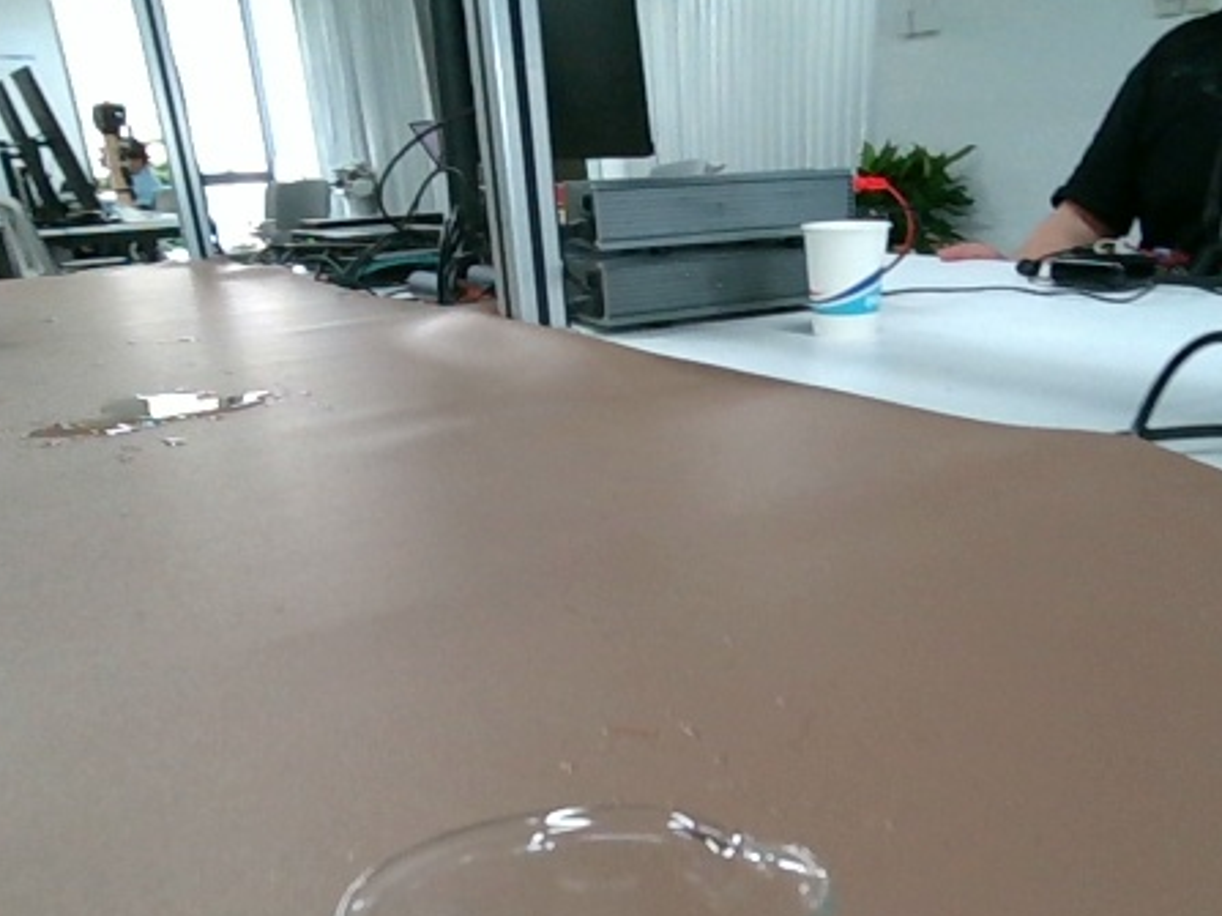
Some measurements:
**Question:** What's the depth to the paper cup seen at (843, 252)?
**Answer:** 0.80 m.

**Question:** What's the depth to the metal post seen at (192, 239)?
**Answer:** 1.68 m.

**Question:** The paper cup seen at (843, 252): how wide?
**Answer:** Maybe 0.06 m.

